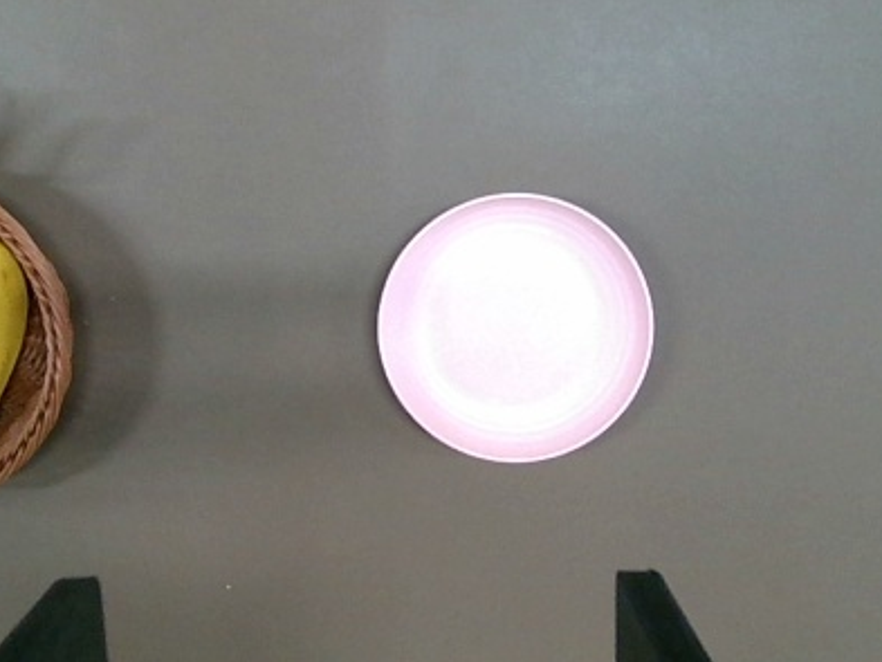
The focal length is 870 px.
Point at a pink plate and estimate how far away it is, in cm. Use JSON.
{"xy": [515, 313], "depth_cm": 63.1}
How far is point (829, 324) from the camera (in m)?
0.63
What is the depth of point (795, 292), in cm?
62.6
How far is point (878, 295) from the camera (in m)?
0.62
